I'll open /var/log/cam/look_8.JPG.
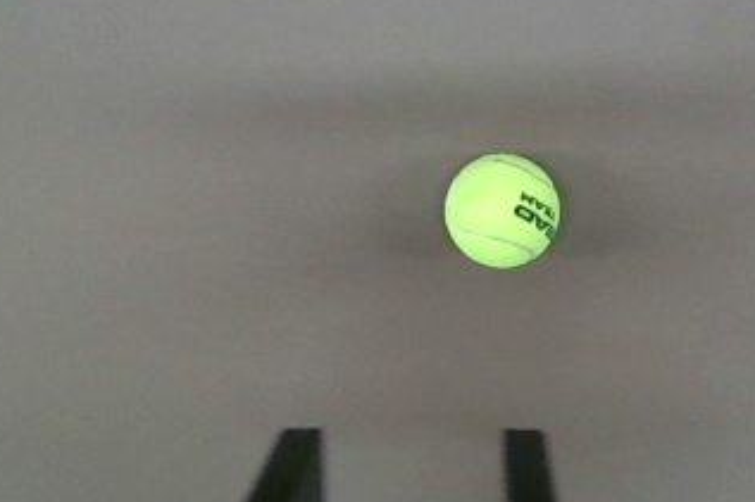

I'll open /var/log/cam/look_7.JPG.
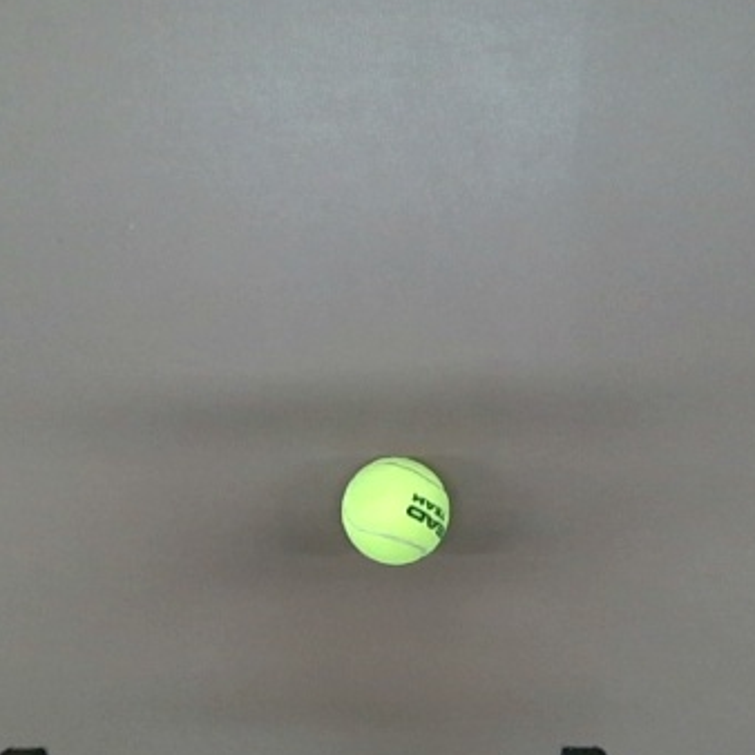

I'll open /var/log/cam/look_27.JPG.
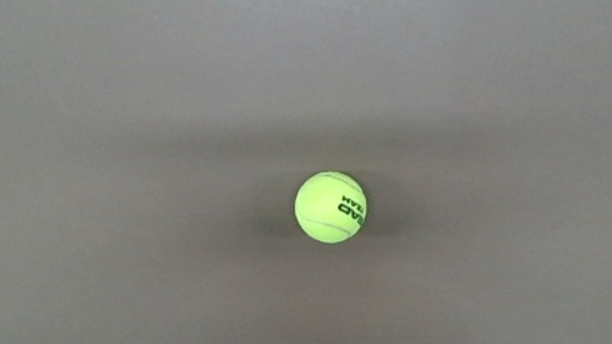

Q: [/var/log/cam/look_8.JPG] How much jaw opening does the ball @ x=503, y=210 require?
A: ~6.1 centimetres
